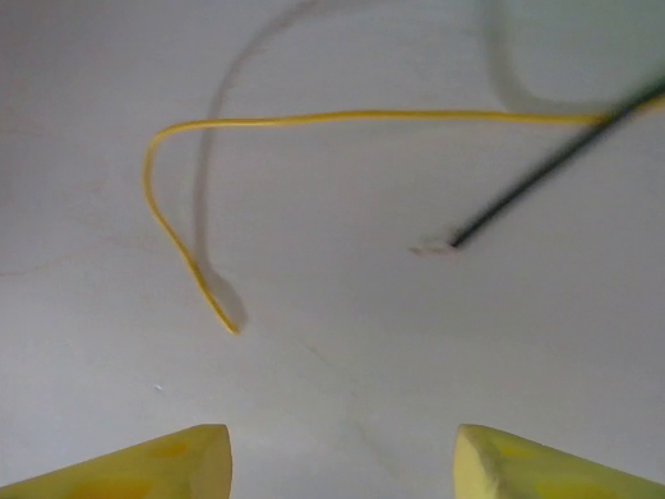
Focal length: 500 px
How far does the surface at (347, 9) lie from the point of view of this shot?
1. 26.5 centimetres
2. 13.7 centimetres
2

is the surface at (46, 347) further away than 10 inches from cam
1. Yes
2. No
2

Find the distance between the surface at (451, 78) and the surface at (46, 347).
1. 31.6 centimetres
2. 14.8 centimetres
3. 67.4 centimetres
2

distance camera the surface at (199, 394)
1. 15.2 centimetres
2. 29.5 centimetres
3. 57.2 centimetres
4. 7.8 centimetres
1

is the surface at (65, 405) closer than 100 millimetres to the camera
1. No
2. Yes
1

